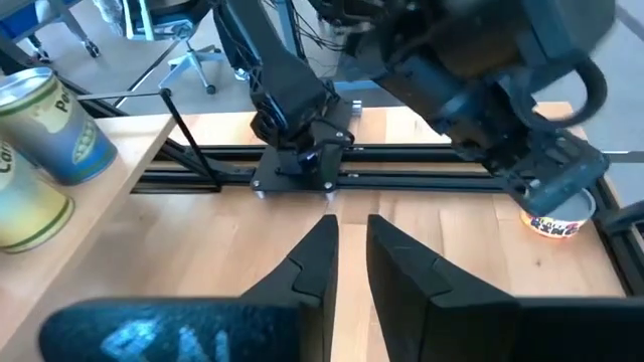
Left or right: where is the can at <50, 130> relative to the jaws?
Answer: Left
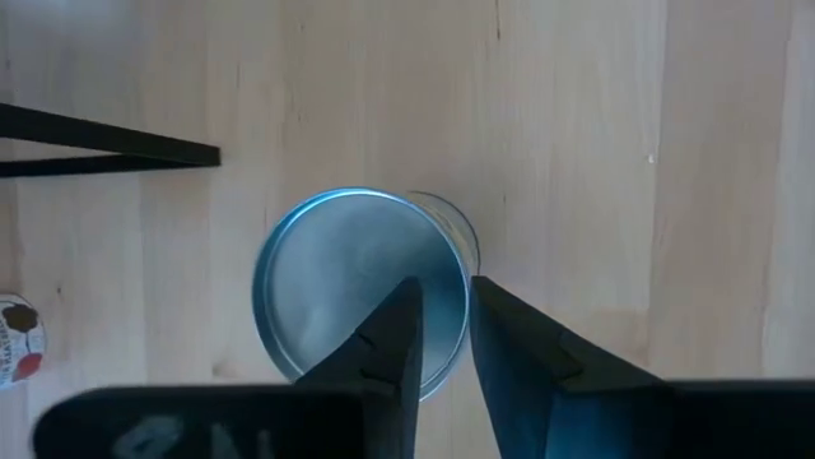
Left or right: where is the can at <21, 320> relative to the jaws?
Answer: Left
